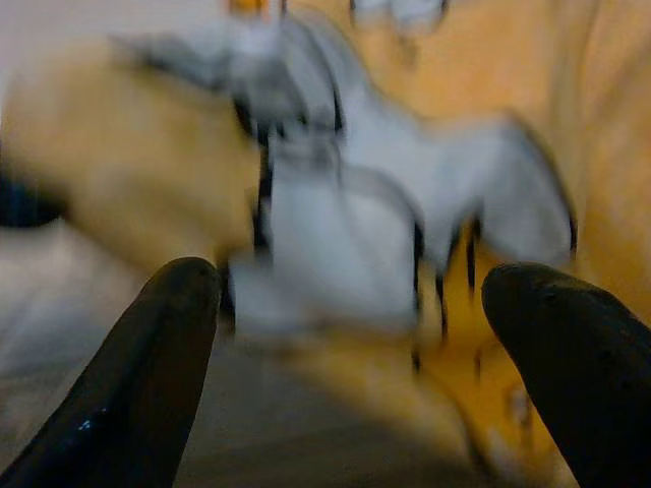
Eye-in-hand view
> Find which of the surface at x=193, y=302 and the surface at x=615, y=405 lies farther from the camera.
the surface at x=193, y=302
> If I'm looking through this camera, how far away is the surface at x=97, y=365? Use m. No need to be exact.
~0.06 metres
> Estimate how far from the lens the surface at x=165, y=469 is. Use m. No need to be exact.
~0.07 metres
